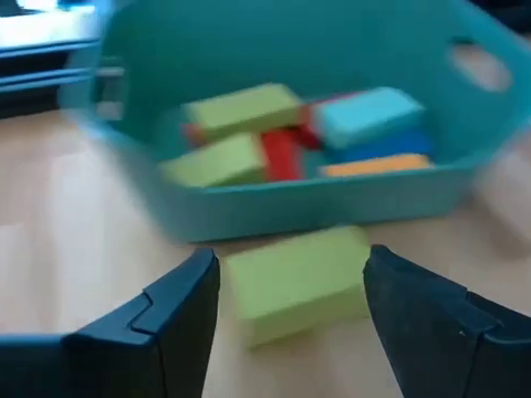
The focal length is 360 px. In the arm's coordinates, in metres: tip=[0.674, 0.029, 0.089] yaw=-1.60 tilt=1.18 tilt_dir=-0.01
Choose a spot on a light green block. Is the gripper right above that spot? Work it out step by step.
Light green block: at (294, 276)
Going straight down, the gripper lands at: (288, 357)
Gap right in the picture ≈ 0.003 m
Gap up in the picture ≈ 0.019 m
Picture right, in the arm's axes = (cos(yaw), sin(yaw)) = (cos(-1.60), sin(-1.60)) = (-0.029, -1.000)
Picture up, in the arm's axes = (-sin(yaw), cos(yaw)) = (1.000, -0.029)
Move = gap right × picture right + gap up × picture up = 0.003 × (-0.029, -1.000) + 0.019 × (1.000, -0.029) = (0.019, -0.004) m
Goal = tip + move = (0.674, 0.029) + (0.019, -0.004) = (0.693, 0.025) m
Length of the move = √(0.019² + (-0.004)²) = 0.019 m
Lined up (within 0.02 m)? 0.019 < 0.02, so yes
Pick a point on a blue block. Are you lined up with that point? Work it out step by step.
Blue block: at (358, 117)
Going straight down, the gripper lands at: (288, 357)
Gap right in the picture ≈ 0.052 m
Gap up in the picture ≈ 0.131 m
Picture right, in the arm's axes = (cos(yaw), sin(yaw)) = (cos(-1.60), sin(-1.60)) = (-0.029, -1.000)
Picture up, in the arm's axes = (-sin(yaw), cos(yaw)) = (1.000, -0.029)
Move = gap right × picture right + gap up × picture up = 0.052 × (-0.029, -1.000) + 0.131 × (1.000, -0.029) = (0.129, -0.056) m
Goal = tip + move = (0.674, 0.029) + (0.129, -0.056) = (0.803, -0.027) m
Length of the move = √(0.129² + (-0.056)²) = 0.141 m
Lined up (within 0.02 m)? 0.141 ≥ 0.02, so no
